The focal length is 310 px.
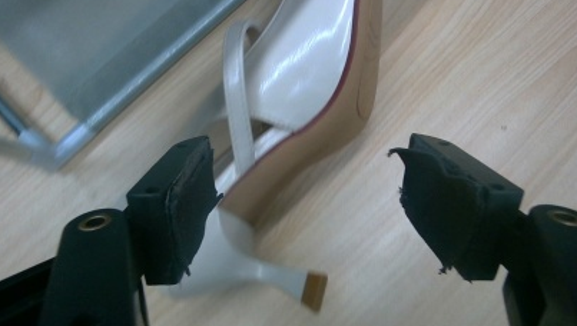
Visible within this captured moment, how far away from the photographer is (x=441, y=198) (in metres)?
0.086

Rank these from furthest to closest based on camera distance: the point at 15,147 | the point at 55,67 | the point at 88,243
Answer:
the point at 55,67, the point at 15,147, the point at 88,243

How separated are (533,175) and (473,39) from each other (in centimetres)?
9.7

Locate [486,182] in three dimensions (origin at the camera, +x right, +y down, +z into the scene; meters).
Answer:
(0.047, 0.005, 0.073)

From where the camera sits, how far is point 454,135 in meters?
0.199

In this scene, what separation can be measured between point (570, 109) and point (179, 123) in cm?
25.4

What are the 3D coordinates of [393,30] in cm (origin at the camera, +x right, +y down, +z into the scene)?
(7.0, -8.9, 20.8)

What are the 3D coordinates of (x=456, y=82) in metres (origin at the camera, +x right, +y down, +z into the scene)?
(0.110, -0.053, 0.204)

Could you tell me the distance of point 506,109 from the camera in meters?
0.202

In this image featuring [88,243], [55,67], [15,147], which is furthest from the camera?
[55,67]

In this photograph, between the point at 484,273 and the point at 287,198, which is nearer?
the point at 484,273

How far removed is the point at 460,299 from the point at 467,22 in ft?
0.594

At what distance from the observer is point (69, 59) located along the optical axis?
0.645ft

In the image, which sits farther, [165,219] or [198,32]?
[198,32]

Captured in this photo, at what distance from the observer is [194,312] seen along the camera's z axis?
181mm

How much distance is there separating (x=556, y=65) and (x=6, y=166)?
1.179 feet

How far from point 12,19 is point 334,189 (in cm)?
23.2

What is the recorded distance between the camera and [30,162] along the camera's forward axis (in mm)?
166

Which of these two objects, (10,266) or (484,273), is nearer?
(484,273)

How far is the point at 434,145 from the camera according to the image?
3.81 inches

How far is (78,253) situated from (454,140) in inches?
8.04

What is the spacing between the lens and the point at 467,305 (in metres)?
0.184

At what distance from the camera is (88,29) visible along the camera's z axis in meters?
0.200
